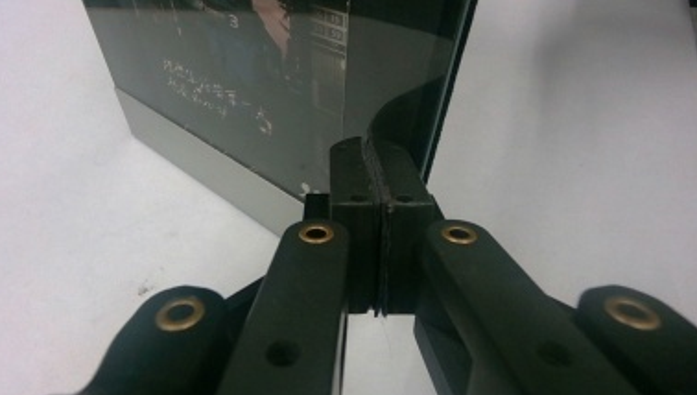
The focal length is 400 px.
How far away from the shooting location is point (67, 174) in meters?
0.197

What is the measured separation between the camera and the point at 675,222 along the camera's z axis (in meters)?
0.157

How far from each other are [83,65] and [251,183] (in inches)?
6.81

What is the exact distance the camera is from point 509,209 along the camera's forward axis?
6.54 inches

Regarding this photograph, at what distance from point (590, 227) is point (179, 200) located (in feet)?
0.574

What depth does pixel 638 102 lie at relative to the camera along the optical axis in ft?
0.630

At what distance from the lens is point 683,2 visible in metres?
0.232

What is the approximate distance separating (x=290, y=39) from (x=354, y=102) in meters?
0.022

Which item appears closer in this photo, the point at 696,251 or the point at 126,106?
the point at 696,251

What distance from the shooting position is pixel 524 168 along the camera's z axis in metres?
0.176

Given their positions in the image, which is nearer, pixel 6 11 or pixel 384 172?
pixel 384 172

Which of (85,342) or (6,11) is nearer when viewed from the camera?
(85,342)

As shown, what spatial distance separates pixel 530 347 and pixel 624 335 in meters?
0.015

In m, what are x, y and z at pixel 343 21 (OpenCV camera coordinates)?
(-0.001, -0.039, 0.087)

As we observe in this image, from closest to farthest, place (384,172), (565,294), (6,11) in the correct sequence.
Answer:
(384,172) → (565,294) → (6,11)

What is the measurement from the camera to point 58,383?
142 millimetres

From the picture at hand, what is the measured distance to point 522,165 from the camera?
17.8cm

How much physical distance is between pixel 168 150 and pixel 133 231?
4.1 centimetres

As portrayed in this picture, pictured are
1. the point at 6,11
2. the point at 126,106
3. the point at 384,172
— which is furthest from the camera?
the point at 6,11

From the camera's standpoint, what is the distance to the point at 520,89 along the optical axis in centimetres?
20.3

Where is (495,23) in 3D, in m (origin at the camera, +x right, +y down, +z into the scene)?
(0.086, -0.102, 0.234)

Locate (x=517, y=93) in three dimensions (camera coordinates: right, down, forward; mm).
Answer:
(85, -52, 202)

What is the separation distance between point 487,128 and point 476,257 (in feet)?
0.446
